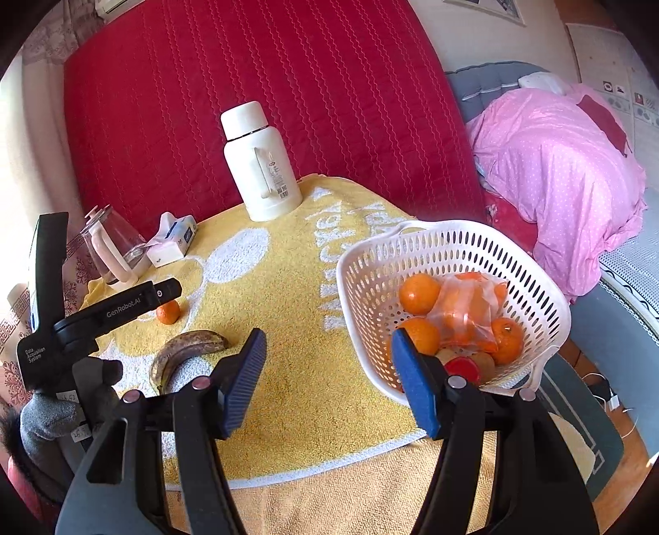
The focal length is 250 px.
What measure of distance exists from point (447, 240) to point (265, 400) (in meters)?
0.232

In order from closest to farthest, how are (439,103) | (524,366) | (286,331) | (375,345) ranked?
(524,366) < (375,345) < (286,331) < (439,103)

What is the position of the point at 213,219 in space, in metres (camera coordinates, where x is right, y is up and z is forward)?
(-0.282, 0.126, 0.581)

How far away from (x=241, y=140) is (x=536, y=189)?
1011mm

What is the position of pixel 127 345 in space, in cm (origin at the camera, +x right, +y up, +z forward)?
(-32.8, -12.4, 30.8)

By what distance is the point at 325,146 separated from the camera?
85.1 cm

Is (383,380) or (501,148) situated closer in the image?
(383,380)

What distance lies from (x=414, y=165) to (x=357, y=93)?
36.7cm

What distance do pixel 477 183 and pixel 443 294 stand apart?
3.472 feet

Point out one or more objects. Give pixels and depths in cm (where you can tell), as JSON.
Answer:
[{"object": "orange", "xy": [167, 311], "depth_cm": 31.0}, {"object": "pink duvet", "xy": [555, 164]}, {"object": "white basket", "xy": [535, 283], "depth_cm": 15.6}, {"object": "banana", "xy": [185, 350], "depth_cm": 25.0}]

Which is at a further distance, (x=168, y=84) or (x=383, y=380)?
(x=168, y=84)

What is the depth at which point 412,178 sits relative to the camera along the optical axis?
0.920 m

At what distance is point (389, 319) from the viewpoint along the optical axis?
0.235m

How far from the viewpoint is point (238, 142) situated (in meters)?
0.412

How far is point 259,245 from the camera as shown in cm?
41.9

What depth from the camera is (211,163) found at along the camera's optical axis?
0.798 m

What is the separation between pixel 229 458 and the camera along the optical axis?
15.7cm

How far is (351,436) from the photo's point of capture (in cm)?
15.9
